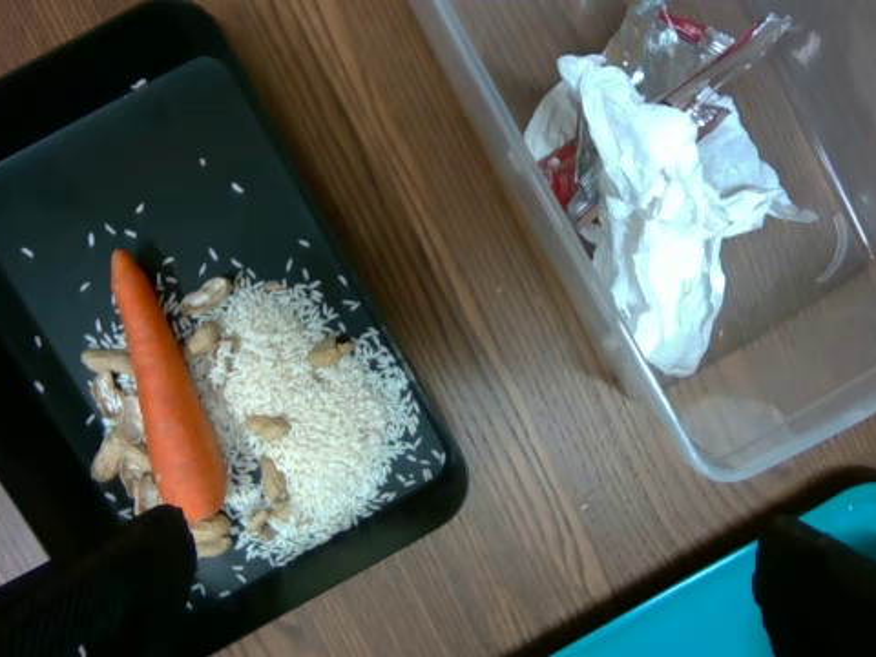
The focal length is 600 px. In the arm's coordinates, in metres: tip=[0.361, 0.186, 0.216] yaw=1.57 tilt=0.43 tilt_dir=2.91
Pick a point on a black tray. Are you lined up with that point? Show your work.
Black tray: pixel (70, 145)
Spot straight below the gripper: (434, 376)
Offset right in the image ≈ -0.181 m
Offset up in the image ≈ 0.116 m
Image right, in the arm's axes = (cos(yaw), sin(yaw)) = (cos(1.57), sin(1.57)) = (0.001, 1.000)
Image up, in the arm's axes = (-sin(yaw), cos(yaw)) = (-1.000, 0.001)
Move = offset right × image right + offset up × image up = -0.181 × (0.001, 1.000) + 0.116 × (-1.000, 0.001) = (-0.116, -0.181) m
Target = tip + move = (0.361, 0.186) + (-0.116, -0.181) = (0.245, 0.005) m
Distance to move = √((-0.116)² + (-0.181)²) = 0.215 m
Lined up (within 0.02 m)? 0.215 ≥ 0.02, so no
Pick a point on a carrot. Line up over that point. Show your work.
Carrot: pixel (179, 435)
Spot straight below the gripper: (434, 376)
Offset right in the image ≈ -0.121 m
Offset up in the image ≈ -0.025 m
Image right, in the arm's axes = (cos(yaw), sin(yaw)) = (cos(1.57), sin(1.57)) = (0.001, 1.000)
Image up, in the arm's axes = (-sin(yaw), cos(yaw)) = (-1.000, 0.001)
Move = offset right × image right + offset up × image up = -0.121 × (0.001, 1.000) + (-0.025) × (-1.000, 0.001) = (0.025, -0.121) m
Target = tip + move = (0.361, 0.186) + (0.025, -0.121) = (0.386, 0.065) m
Distance to move = √(0.025² + (-0.121)²) = 0.124 m
Lined up already (within 0.02 m)? 0.124 ≥ 0.02, so no
